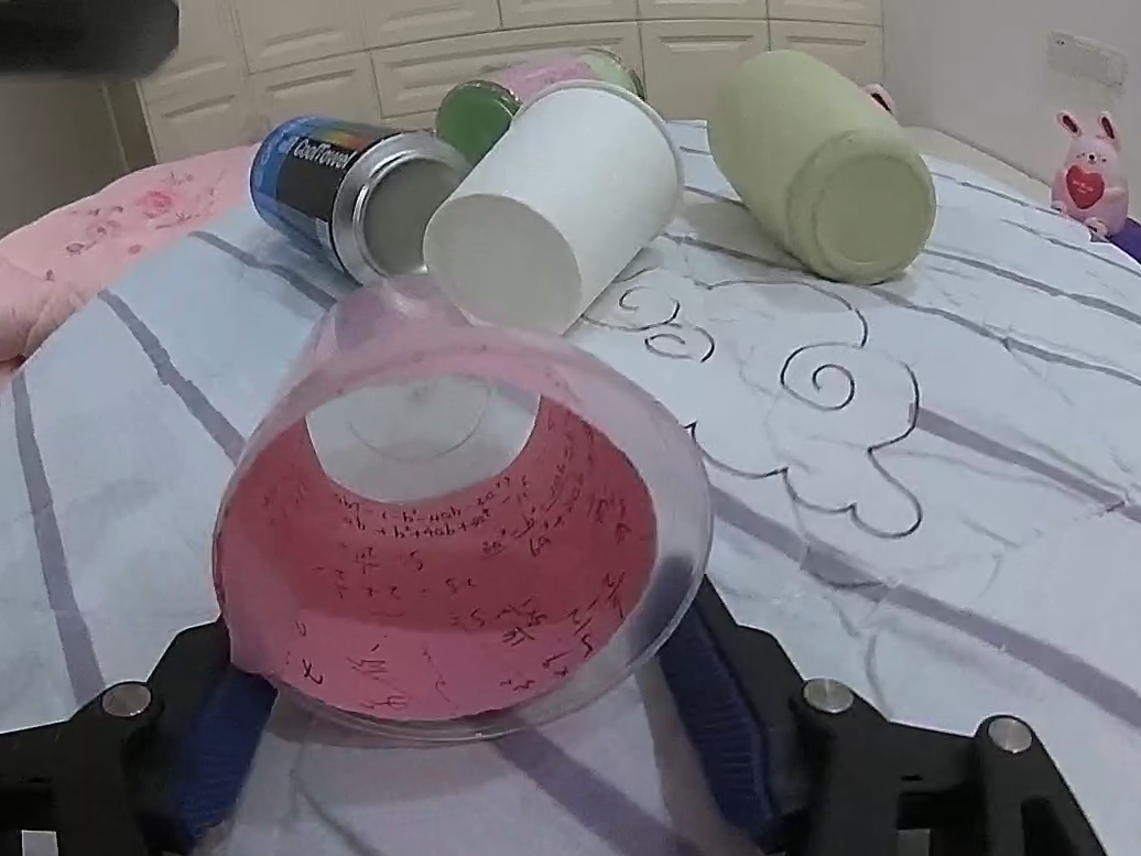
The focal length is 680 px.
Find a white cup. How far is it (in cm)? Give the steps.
Pixel: (585, 174)
Opposite edges: (492, 148), (620, 270)
Apparent size = √((620 − 492)² + (270 − 148)²) = 177 px
Physical size ≈ 5.6 cm
Depth = focal length × physical size / apparent size = 680 × 5.6 / 177 = 21.5 cm
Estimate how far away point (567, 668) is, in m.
0.093
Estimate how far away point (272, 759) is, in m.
0.096
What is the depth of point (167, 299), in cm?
29.1
